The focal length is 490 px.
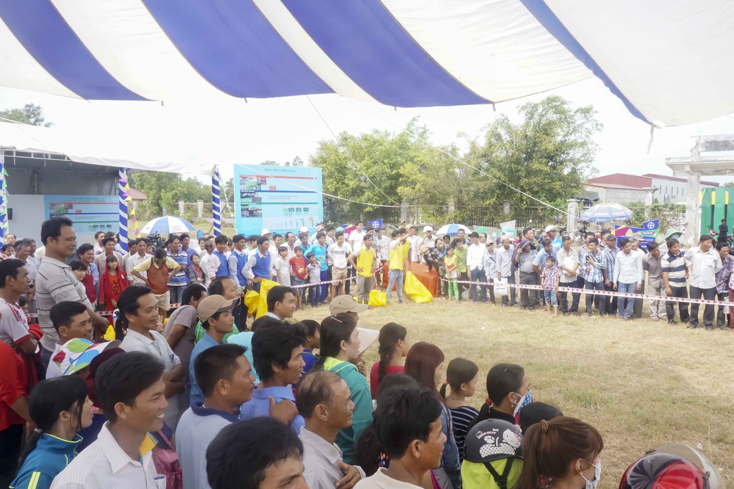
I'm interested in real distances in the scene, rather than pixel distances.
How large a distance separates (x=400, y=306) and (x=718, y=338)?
19.0 feet

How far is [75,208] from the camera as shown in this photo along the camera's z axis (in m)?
13.5

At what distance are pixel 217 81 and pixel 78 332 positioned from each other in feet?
10.5

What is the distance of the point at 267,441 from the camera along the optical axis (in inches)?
50.4

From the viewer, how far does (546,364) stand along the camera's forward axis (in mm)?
6340

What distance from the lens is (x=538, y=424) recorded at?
1.82 meters

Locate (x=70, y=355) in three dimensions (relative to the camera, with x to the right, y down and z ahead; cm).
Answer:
(-163, 61, 275)

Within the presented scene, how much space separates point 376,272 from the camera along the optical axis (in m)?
12.1

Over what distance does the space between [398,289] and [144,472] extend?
31.4 ft

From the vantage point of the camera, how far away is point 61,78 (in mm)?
5382

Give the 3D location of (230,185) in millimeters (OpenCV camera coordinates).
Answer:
(-13335, -5806, 48931)

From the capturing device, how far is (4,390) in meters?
2.62

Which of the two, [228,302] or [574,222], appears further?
[574,222]

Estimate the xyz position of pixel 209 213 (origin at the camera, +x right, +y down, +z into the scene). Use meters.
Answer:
(-14.45, -2.83, 45.94)

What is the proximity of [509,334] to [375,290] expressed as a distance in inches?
154

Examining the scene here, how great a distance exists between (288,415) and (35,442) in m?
1.02

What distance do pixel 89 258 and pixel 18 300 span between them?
2031 millimetres

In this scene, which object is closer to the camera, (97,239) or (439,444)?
(439,444)

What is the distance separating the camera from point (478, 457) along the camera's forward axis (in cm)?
185

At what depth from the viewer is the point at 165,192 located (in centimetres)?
4384

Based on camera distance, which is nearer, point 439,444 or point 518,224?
point 439,444

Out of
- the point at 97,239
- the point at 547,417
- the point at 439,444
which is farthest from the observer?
the point at 97,239

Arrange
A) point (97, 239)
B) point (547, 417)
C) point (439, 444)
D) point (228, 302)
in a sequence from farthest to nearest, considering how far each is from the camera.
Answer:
point (97, 239) > point (228, 302) > point (547, 417) > point (439, 444)
